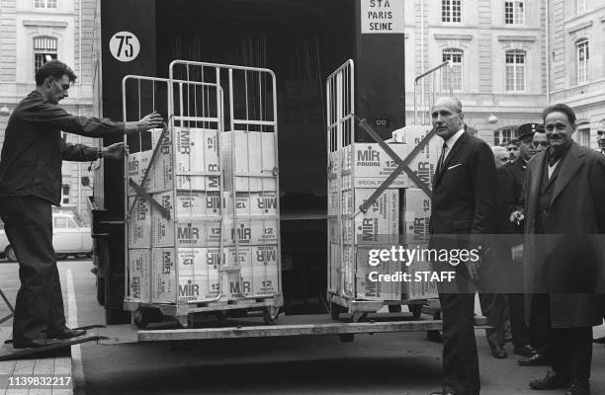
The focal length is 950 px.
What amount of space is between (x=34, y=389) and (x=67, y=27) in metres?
45.3

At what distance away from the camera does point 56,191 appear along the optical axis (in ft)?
22.7

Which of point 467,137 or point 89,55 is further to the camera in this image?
point 89,55

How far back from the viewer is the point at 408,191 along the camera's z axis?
24.0ft

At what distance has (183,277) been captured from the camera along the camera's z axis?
22.6ft

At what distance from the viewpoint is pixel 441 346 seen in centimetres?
952

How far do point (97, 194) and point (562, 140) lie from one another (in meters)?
4.79

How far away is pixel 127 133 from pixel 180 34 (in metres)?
3.40

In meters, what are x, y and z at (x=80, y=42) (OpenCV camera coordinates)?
(-11.32, -7.89, 48.50)

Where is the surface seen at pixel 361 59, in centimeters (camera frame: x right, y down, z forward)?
(49, -116, 799)

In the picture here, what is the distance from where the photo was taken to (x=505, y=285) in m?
9.30

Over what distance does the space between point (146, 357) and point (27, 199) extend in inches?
112

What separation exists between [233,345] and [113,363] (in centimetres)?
150

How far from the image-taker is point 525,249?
730cm

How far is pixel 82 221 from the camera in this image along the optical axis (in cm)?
3275

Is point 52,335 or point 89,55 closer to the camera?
point 52,335

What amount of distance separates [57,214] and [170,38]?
22667 millimetres

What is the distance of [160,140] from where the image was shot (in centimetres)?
697

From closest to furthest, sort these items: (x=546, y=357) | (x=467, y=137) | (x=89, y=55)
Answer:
(x=467, y=137) < (x=546, y=357) < (x=89, y=55)

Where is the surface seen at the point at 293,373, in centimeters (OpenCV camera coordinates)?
(-8, 149, 803)

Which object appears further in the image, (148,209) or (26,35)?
(26,35)

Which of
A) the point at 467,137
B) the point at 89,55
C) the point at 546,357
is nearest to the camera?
the point at 467,137

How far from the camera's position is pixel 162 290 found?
6.99m
